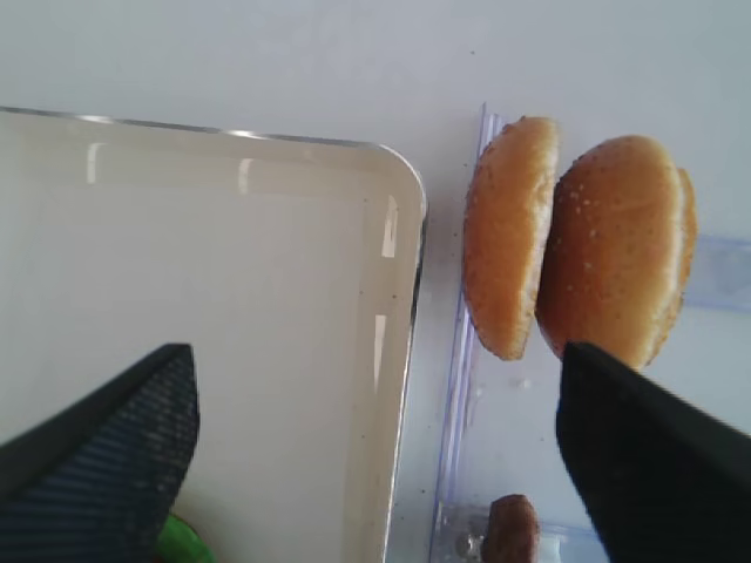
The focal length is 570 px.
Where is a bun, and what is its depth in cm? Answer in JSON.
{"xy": [509, 204], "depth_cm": 18.4}
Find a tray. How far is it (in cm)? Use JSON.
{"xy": [266, 251], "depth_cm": 29.0}
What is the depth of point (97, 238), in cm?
29.8
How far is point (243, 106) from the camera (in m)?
0.287
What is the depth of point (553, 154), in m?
0.187
